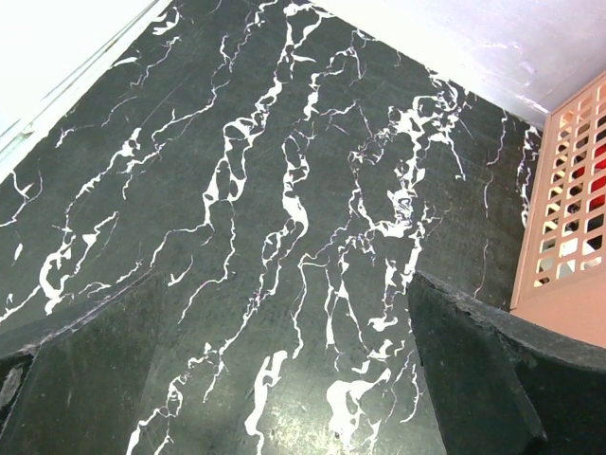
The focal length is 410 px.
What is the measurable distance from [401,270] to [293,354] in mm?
109

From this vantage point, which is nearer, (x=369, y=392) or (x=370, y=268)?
(x=369, y=392)

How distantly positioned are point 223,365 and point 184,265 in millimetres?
68

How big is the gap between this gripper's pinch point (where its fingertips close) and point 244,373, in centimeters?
12.3

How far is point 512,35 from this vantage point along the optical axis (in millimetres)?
403

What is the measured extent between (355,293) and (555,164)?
0.827 feet

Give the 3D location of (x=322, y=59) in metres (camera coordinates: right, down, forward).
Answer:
(0.018, -0.158, 0.386)

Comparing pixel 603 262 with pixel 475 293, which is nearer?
pixel 603 262

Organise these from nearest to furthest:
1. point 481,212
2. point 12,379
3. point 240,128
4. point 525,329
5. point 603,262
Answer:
point 12,379, point 525,329, point 603,262, point 240,128, point 481,212

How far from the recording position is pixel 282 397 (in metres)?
0.248

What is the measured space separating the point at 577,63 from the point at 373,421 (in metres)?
0.393

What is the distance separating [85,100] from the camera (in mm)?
291

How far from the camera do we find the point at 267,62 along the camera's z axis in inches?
14.26

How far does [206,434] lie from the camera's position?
0.226 metres

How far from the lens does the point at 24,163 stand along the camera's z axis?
25.8cm

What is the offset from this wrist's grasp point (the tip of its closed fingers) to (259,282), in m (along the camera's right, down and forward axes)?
(-0.022, 0.017, 0.125)

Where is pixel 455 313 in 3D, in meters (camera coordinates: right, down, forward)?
(0.040, 0.022, 0.107)

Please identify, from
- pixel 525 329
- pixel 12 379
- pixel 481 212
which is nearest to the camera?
pixel 12 379

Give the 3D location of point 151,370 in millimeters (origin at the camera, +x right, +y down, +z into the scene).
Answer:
(-87, 82, 231)

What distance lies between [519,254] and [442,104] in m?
0.163

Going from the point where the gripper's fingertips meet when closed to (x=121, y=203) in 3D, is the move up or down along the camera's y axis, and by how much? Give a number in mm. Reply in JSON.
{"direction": "up", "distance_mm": 36}

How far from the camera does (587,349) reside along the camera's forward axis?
0.271 ft

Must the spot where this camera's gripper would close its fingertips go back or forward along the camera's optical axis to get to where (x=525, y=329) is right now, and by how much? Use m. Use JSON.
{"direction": "back", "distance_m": 0.055}

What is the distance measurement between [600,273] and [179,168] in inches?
11.45

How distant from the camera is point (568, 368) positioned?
0.213 ft

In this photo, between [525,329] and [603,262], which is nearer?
[525,329]

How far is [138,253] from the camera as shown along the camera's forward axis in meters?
0.257
